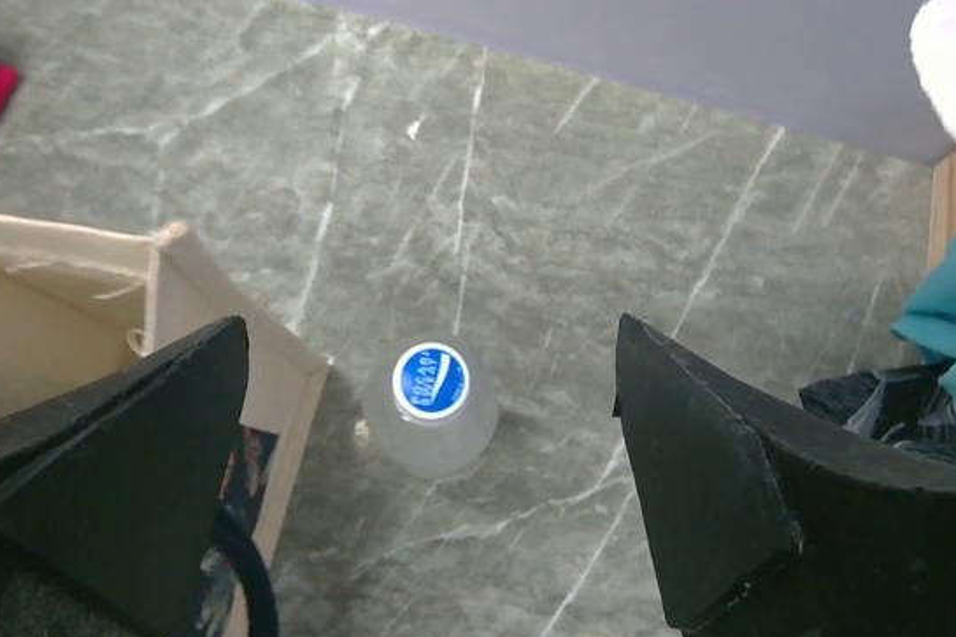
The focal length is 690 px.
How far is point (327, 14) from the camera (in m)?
0.568
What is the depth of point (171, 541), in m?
0.110
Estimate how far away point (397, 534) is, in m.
0.436
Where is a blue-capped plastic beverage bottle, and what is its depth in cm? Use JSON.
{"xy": [428, 400], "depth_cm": 26.0}
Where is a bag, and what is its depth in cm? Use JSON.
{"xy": [7, 313], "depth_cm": 34.1}
